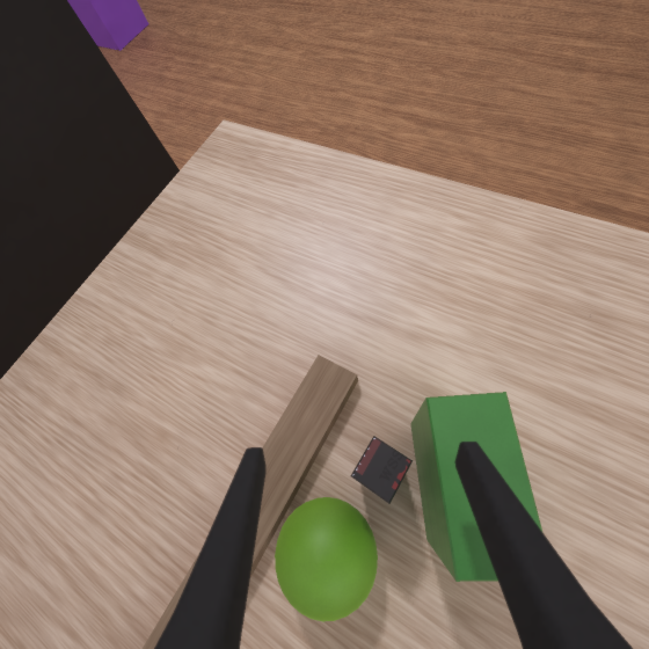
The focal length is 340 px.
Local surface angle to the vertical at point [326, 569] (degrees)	81°
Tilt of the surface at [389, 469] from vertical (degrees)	90°
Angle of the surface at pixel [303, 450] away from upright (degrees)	90°
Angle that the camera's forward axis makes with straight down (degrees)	25°
